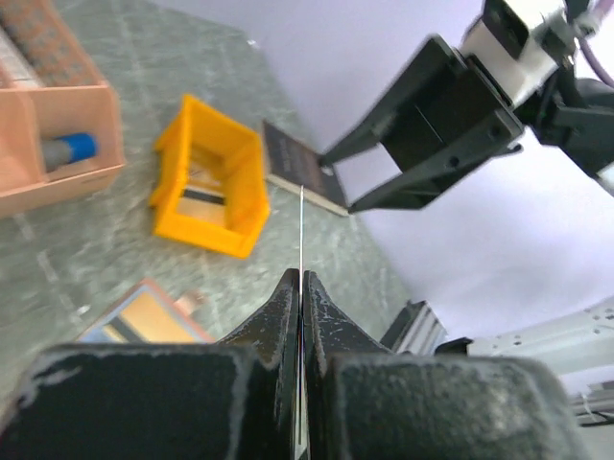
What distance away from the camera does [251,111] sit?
2.319 feet

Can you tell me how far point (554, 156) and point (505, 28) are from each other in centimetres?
52.1

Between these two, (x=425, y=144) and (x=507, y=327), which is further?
(x=507, y=327)

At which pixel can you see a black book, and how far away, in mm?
(302,176), 696 mm

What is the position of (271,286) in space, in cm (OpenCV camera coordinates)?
(-4.7, 7.5, 52.3)

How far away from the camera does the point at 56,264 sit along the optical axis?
33.7 cm

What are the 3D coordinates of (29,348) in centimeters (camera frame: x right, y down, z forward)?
(-21.9, 9.2, 29.4)

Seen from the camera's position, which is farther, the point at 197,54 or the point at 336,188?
the point at 336,188

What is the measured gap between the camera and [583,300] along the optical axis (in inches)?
27.05

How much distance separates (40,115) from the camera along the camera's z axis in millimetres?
331

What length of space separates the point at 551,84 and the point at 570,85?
0.01 metres

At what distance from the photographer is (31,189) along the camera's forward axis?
1.024ft

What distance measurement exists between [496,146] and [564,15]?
0.08 m

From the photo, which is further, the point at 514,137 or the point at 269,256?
the point at 269,256

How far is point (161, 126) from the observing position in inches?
20.32

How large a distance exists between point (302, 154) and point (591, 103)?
1.657ft

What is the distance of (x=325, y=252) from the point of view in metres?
0.66

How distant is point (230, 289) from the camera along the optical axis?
0.47 m
